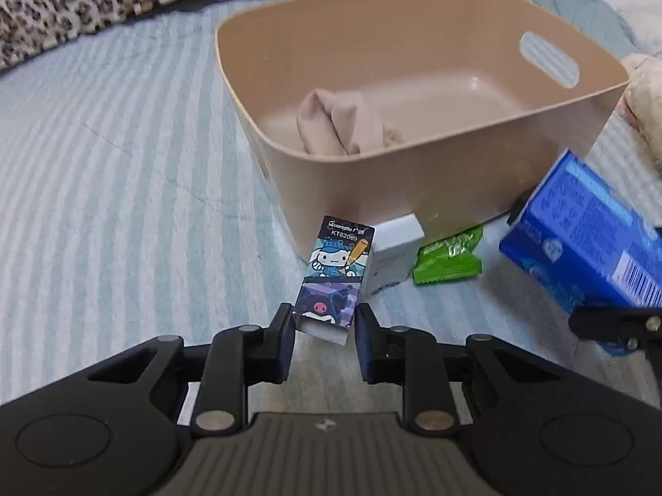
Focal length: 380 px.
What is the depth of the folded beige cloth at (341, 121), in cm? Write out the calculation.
Actual span ≈ 5.7 cm
Endpoints: (296, 123), (382, 120)
Span in the image = sqrt((382 - 296)^2 + (123 - 120)^2) = 86 px
Distance from the camera = focal length * actual span / span in the image = 380 * 5.7 / 86 = 25.2 cm
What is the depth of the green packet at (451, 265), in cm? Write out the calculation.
Actual span ≈ 2.8 cm
Endpoints: (444, 239), (455, 281)
Span in the image = sqrt((455 - 444)^2 + (281 - 239)^2) = 43 px
Distance from the camera = focal length * actual span / span in the image = 380 * 2.8 / 43 = 24.7 cm
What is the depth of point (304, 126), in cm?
24.3
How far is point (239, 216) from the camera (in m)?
0.268
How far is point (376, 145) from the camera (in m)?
0.228
